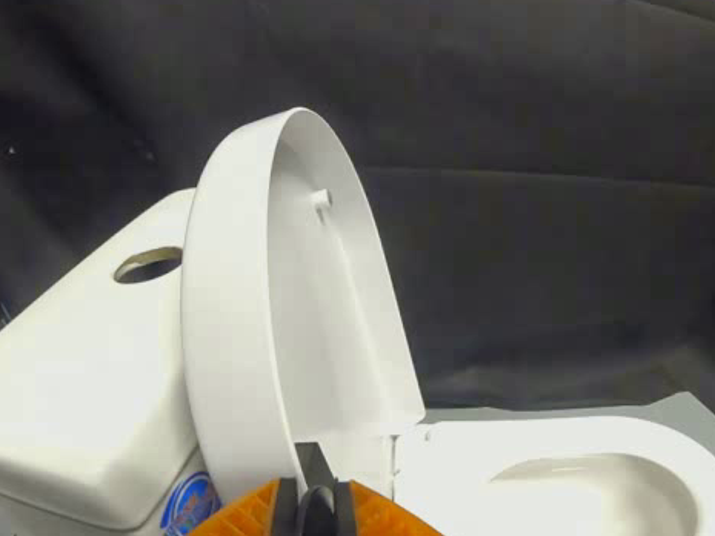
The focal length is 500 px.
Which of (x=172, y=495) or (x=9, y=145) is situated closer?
(x=172, y=495)

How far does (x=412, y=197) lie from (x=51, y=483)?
0.778 m

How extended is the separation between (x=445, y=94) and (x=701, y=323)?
87.8cm

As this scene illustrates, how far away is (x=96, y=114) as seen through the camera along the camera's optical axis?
753mm

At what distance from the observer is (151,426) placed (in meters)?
0.171

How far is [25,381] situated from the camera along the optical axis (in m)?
0.188

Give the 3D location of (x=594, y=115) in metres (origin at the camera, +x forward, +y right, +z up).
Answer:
(0.748, 0.414, 0.299)

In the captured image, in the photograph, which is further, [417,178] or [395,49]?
[417,178]

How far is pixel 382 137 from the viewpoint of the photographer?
79.2cm

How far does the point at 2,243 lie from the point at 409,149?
84.5 centimetres

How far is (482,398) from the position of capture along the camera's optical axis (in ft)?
3.629

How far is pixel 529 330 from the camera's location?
1.011 m

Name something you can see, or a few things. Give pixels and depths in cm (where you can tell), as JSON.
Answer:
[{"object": "tank", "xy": [60, 401], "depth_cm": 17.4}, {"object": "bowl", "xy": [598, 516]}]

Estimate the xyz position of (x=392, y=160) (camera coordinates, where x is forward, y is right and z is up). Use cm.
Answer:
(81.5, 6.1, 20.7)

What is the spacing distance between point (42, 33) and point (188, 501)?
909 millimetres

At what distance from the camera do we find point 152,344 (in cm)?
21.5

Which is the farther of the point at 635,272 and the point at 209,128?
the point at 635,272

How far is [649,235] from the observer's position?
0.870m
